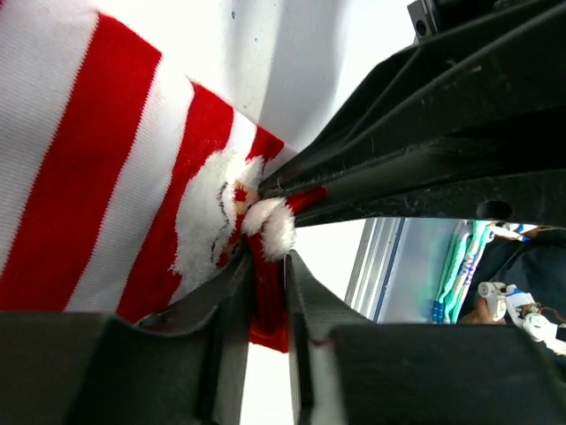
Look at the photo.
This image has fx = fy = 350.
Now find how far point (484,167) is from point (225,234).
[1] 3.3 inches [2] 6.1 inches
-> 1
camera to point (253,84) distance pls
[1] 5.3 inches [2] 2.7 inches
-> 1
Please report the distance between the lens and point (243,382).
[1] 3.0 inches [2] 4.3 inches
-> 2
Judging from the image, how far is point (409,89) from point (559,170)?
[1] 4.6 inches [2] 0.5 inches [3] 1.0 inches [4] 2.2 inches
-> 4
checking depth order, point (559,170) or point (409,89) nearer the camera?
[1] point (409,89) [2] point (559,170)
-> 2
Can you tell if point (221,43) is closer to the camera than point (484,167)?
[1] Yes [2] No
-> 2
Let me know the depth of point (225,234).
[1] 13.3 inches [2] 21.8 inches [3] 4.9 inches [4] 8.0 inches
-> 3
